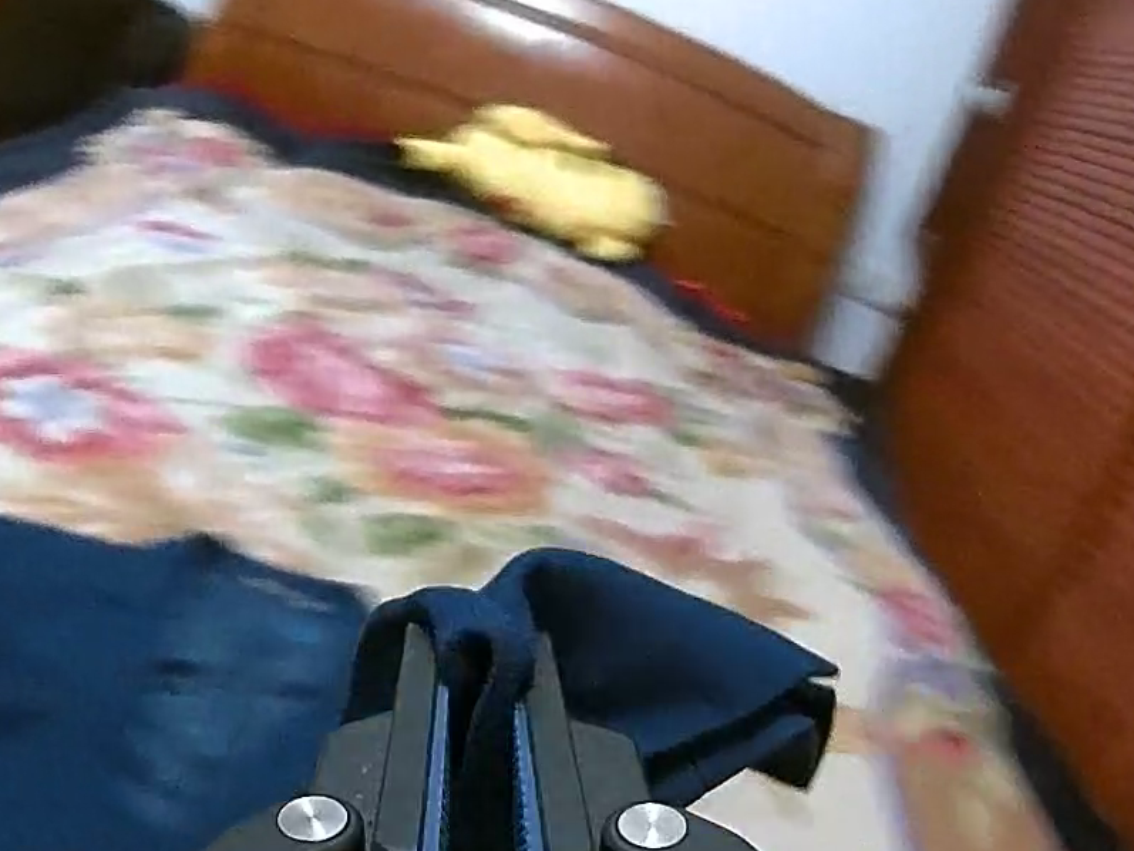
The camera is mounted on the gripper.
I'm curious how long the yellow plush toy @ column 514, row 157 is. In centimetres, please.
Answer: 42.1 centimetres
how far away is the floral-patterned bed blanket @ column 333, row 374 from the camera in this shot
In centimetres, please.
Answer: 95.2 centimetres
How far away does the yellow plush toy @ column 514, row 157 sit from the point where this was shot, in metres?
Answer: 1.569 metres
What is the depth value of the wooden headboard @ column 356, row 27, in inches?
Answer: 67.3 inches
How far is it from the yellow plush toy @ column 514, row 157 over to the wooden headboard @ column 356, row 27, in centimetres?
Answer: 49.0 centimetres
